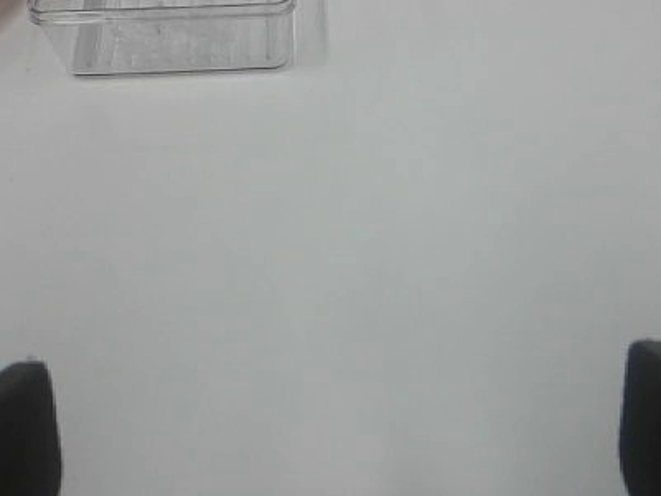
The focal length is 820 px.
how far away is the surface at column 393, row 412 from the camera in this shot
13.4 in.

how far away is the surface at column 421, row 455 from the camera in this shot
13.1 in.

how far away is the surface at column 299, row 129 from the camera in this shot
16.5 in.

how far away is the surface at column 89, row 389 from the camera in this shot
13.8 in.

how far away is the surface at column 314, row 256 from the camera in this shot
14.9 in.

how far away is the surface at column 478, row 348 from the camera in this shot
13.9 in.

